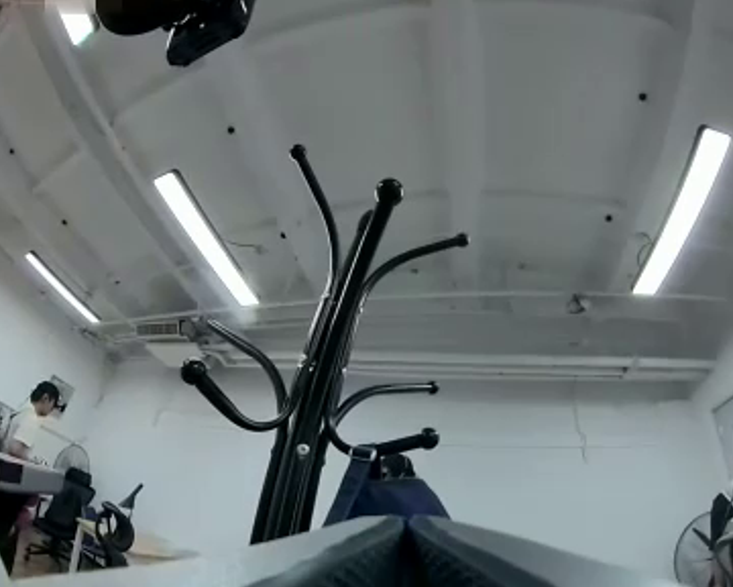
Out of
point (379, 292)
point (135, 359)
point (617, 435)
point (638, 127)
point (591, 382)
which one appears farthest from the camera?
point (135, 359)

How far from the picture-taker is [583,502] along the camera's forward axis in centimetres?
178.4

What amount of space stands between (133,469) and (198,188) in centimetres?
354.5

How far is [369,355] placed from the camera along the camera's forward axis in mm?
2854

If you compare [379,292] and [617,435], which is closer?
[617,435]

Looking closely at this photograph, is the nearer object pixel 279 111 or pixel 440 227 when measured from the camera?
pixel 279 111

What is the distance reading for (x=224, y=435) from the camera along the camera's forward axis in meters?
3.208

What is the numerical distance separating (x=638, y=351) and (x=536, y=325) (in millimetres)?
1143

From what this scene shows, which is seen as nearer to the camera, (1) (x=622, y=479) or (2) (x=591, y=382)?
(1) (x=622, y=479)

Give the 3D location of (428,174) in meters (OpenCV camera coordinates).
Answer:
(0.514, -1.046, 2.641)

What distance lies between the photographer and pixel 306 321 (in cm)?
340.6

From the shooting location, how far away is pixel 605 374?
86.68 inches

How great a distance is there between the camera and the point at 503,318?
3135 mm

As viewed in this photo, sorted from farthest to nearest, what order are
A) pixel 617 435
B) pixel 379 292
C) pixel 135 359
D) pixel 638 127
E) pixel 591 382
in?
pixel 135 359 > pixel 379 292 > pixel 591 382 > pixel 617 435 > pixel 638 127

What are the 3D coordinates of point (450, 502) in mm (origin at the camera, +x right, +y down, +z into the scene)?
(694, 1759, 2144)

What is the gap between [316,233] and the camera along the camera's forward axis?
316.9cm

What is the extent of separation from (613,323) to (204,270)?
458.2 cm

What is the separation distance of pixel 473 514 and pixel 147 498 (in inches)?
147.75

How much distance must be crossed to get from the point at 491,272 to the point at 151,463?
4709mm

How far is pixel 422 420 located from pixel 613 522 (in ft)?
6.574

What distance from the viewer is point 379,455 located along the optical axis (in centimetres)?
26.1

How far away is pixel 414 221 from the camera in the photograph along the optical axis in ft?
9.722

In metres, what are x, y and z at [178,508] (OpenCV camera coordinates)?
(-2.207, 2.242, 2.668)
